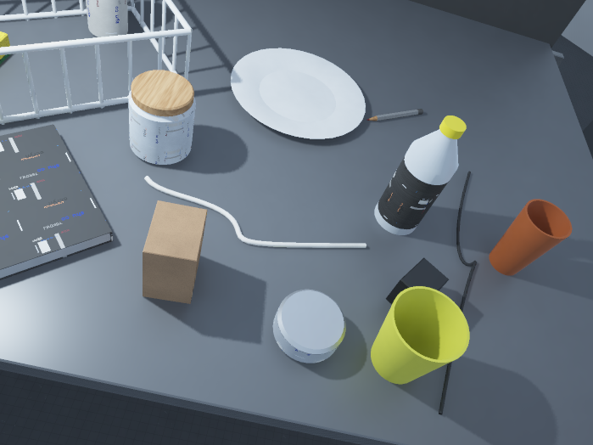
(1) Estimate how far from the lens the book @ (25, 201) is. I need it in centimeters.
Solution: approx. 61.2 centimeters
(2) What distance separates the box @ (173, 251) from the camera? I need it in centimeters.
Solution: approx. 53.0 centimeters
(3) For this image, determine the depth of the jar @ (161, 116). I need it in centimeters.
Solution: approx. 65.6 centimeters
(4) depth of the surface at (397, 311)
I need it in centimeters.
Solution: approx. 59.5 centimeters
